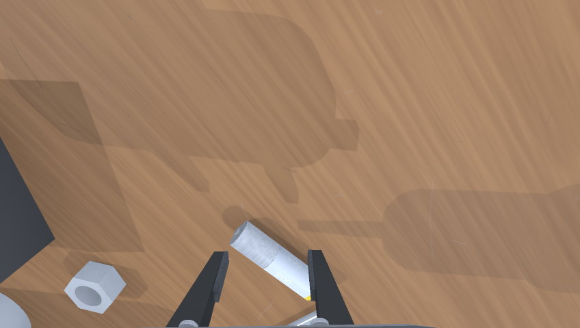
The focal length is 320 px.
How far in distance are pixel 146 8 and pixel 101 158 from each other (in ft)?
0.249

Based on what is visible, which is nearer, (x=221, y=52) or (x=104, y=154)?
(x=221, y=52)

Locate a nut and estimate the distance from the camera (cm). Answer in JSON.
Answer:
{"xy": [98, 281], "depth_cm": 17.8}

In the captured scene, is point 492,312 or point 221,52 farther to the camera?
point 492,312

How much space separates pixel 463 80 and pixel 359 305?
127mm

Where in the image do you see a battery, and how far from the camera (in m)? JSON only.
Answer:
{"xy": [272, 258], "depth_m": 0.152}

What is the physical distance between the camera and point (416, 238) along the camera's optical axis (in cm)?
15.2

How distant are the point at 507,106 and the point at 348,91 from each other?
60mm

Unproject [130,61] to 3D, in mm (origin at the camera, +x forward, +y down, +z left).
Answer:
(132, -43, 67)

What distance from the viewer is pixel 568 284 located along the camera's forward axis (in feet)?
0.498

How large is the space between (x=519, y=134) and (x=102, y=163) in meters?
0.186

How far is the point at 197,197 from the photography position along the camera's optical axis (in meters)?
0.158

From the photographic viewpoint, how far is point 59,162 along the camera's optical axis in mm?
160

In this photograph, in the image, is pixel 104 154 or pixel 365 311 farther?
pixel 365 311

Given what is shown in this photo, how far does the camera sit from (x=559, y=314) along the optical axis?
0.527 ft

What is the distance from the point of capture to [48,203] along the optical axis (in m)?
0.173

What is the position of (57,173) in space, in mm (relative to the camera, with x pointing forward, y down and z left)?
(163, 5, 120)

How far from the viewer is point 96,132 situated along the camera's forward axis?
0.490 ft

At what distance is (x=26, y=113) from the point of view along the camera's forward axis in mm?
150
